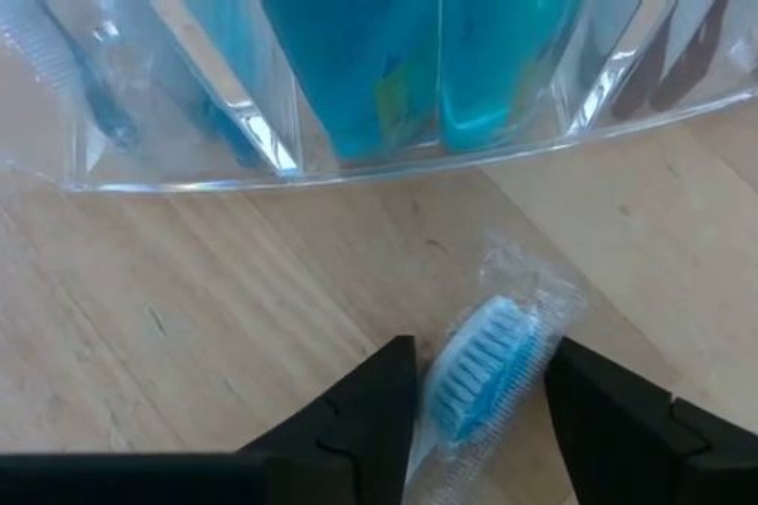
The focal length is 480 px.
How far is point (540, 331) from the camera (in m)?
0.100
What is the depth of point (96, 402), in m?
0.101
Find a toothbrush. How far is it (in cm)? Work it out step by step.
Location: (492, 361)
Edges: (430, 369), (508, 421)
Apparent span = √((508 − 430)² + (421 − 369)²) = 94 px
True span ≈ 1.9 cm
Depth = focal length × true span ÷ apparent span = 480 × 1.9 ÷ 94 = 9.7 cm
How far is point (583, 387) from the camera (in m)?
0.083
